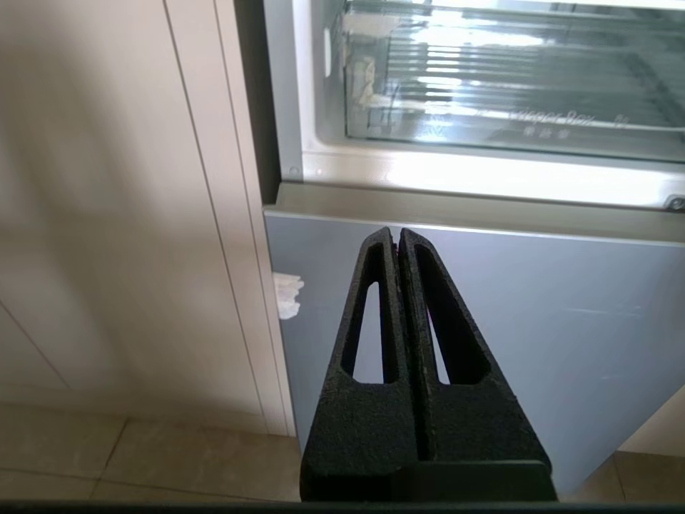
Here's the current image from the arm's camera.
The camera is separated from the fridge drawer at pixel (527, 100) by 0.487 m.
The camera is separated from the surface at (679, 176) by 0.520 m.
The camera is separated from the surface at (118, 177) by 0.633 m.
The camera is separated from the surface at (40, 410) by 1.200 m.
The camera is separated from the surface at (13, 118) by 0.582 m.
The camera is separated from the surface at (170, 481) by 1.080 m.
